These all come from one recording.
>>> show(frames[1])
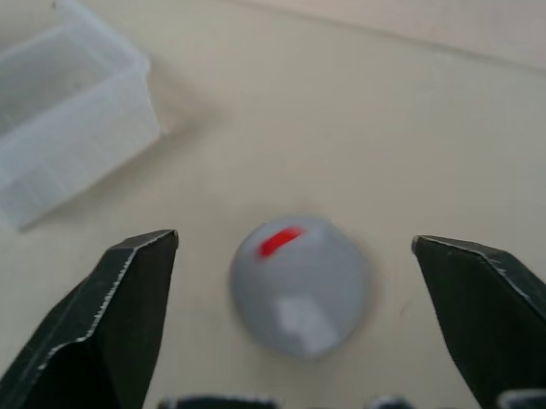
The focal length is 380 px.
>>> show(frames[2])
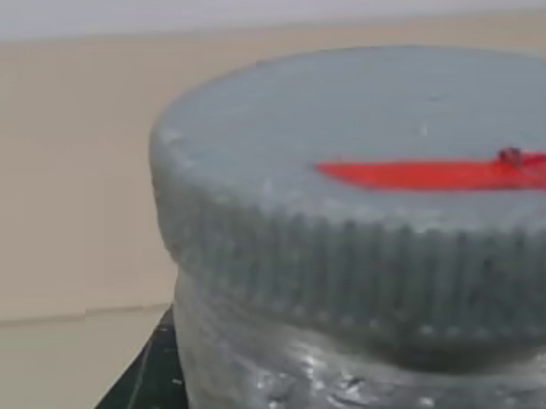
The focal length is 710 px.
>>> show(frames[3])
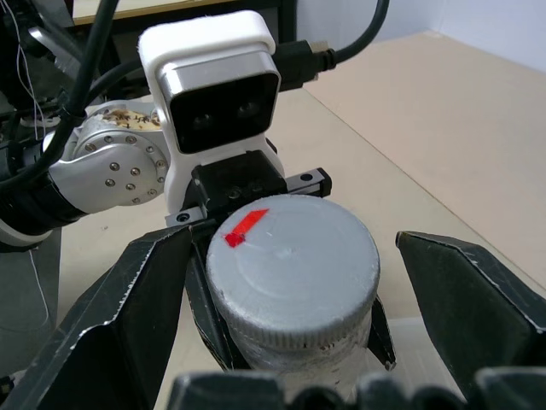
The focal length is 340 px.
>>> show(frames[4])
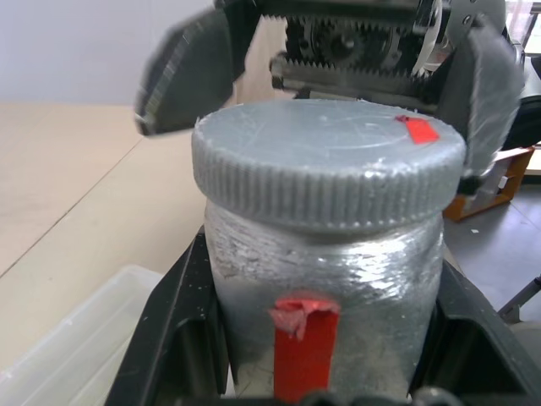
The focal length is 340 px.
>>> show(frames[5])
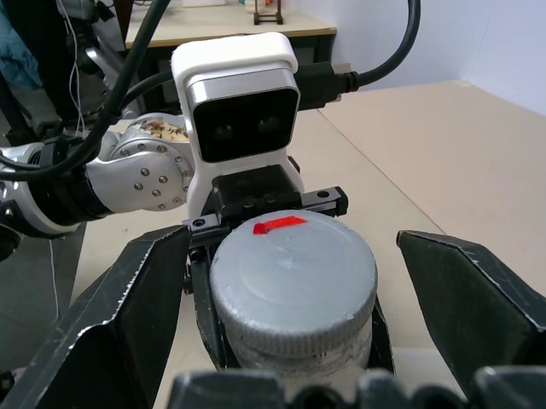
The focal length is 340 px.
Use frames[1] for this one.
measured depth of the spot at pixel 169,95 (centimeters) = 23.7
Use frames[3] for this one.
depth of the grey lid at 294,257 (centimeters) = 9.1
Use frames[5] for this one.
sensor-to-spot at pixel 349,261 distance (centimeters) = 9.5
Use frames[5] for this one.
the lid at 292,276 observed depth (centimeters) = 9.0
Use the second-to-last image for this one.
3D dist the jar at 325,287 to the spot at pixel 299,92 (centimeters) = 9.7
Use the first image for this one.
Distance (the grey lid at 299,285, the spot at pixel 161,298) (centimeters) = 8.4
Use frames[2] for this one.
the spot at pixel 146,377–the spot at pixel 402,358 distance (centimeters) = 3.1
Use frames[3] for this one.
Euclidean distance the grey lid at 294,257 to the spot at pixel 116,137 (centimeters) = 14.1
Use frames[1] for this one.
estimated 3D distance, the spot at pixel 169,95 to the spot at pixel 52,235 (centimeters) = 10.8
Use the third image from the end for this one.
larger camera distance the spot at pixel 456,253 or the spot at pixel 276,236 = spot at pixel 276,236
